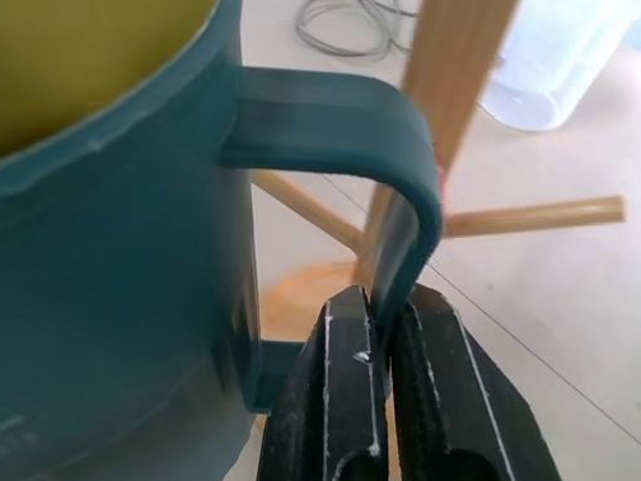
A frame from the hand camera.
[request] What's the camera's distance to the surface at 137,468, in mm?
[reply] roughly 87 millimeters
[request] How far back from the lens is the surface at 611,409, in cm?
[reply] roughly 27.9 centimeters
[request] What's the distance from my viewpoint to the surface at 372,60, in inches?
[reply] roughly 18.2 inches
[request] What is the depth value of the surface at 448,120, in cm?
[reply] roughly 14.9 centimeters
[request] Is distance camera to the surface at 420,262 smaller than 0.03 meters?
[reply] no
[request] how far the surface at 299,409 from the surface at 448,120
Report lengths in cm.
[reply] roughly 11.0 centimeters
